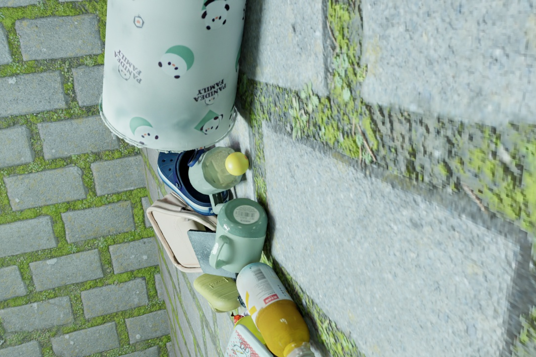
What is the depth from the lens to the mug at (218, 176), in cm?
84.8
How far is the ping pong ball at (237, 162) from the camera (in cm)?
77.6
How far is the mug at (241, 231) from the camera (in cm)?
74.7
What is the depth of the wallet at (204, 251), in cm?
95.1
